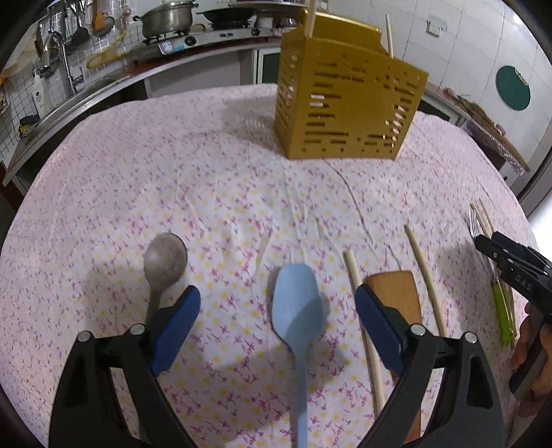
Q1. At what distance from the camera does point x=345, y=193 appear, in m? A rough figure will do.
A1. 0.19m

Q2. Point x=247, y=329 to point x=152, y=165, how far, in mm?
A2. 190mm

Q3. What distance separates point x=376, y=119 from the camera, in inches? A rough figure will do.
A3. 7in

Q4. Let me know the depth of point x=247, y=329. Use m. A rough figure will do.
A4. 0.12m

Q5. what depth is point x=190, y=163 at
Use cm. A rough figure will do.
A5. 20cm

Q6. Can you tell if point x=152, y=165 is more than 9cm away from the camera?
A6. yes

